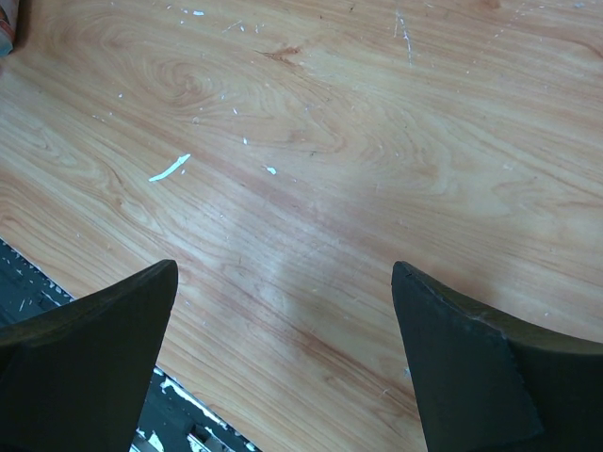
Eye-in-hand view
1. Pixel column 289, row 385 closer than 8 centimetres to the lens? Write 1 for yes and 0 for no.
0
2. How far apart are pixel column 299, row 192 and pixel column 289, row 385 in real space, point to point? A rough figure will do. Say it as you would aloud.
ten centimetres
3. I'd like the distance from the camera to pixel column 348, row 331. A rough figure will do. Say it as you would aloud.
nineteen centimetres
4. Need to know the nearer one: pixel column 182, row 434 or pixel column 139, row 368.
pixel column 139, row 368
